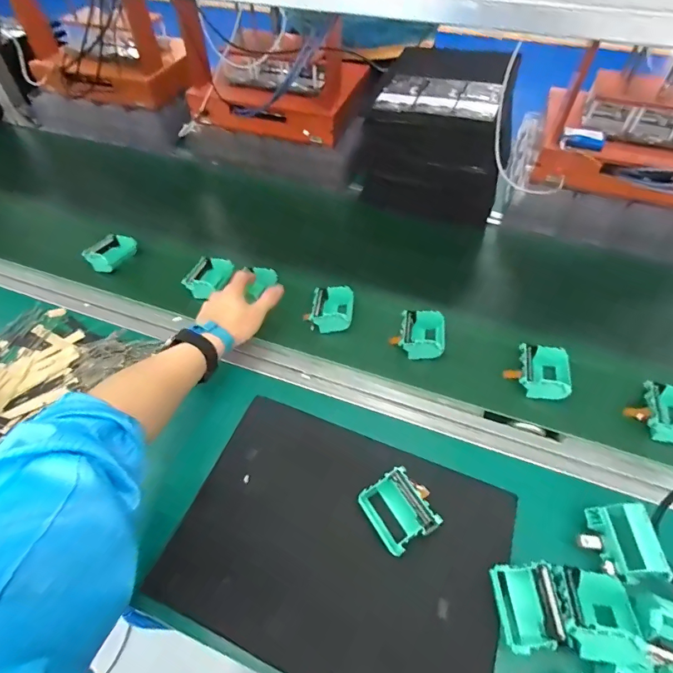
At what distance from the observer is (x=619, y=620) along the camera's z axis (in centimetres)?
42.8

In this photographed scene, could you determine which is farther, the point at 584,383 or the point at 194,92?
the point at 194,92

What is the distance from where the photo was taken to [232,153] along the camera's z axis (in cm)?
89.9

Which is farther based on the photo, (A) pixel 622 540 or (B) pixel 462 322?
(B) pixel 462 322

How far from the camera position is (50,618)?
241mm

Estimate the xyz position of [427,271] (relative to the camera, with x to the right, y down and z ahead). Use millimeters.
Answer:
(172, -126, 795)

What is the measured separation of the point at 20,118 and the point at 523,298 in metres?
1.381

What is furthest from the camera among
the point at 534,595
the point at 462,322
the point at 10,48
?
the point at 10,48

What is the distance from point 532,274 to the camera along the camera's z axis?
0.760m

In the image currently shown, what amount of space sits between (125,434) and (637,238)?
0.896 m

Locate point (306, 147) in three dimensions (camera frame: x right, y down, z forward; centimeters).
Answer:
(-6.6, -40.7, 87.4)

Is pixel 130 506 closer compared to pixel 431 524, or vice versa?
pixel 130 506

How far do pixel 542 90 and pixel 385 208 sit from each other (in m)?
0.463

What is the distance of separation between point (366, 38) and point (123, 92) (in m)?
0.581

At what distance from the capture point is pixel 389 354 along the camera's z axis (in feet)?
2.640

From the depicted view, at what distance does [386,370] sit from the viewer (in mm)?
801

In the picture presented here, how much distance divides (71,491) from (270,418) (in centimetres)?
27.9

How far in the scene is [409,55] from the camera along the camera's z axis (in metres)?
1.032

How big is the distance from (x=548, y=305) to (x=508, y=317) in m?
0.069

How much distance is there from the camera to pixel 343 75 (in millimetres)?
793

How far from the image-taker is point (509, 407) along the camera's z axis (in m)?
0.751

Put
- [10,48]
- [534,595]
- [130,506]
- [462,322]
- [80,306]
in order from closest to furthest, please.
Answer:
[130,506] < [534,595] < [80,306] < [462,322] < [10,48]

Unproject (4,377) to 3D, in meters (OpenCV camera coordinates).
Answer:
(-0.481, 0.058, 0.592)
